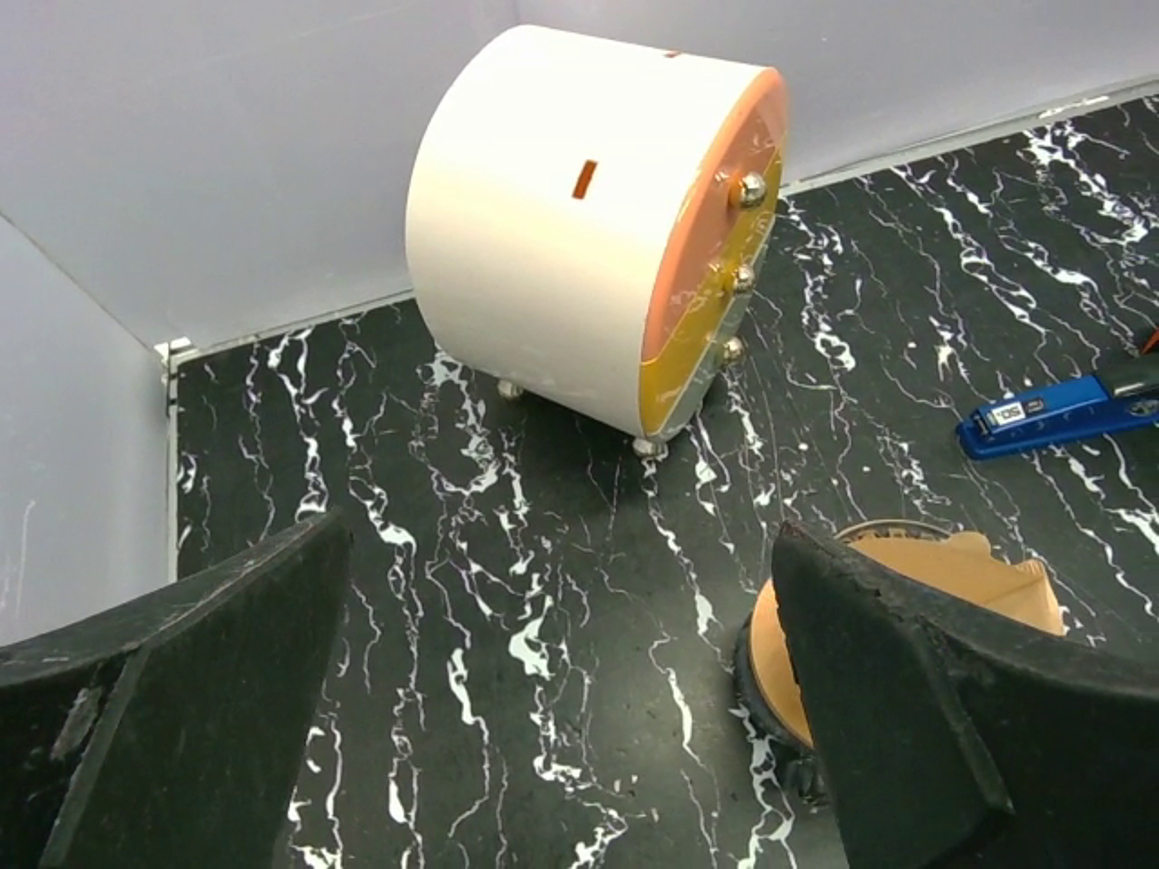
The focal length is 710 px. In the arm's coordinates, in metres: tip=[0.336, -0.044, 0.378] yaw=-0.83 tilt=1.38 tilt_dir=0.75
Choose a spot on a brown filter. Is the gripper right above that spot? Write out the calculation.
Brown filter: at (960, 565)
Spot straight below the gripper: (607, 737)
Offset right in the picture ≈ 0.160 m
Offset up in the picture ≈ 0.045 m
Picture right, in the arm's axes = (cos(yaw), sin(yaw)) = (cos(-0.83), sin(-0.83)) = (0.675, -0.738)
Picture up, in the arm's axes = (-sin(yaw), cos(yaw)) = (0.738, 0.675)
Move = offset right · picture right + offset up · picture up = 0.160 · (0.675, -0.738) + 0.045 · (0.738, 0.675) = (0.141, -0.088) m
Target = tip + move = (0.336, -0.044) + (0.141, -0.088) = (0.477, -0.132) m
Distance to move = √(0.141² + (-0.088)²) = 0.166 m
Lined up (within 0.02 m)? 0.166 ≥ 0.02, so no
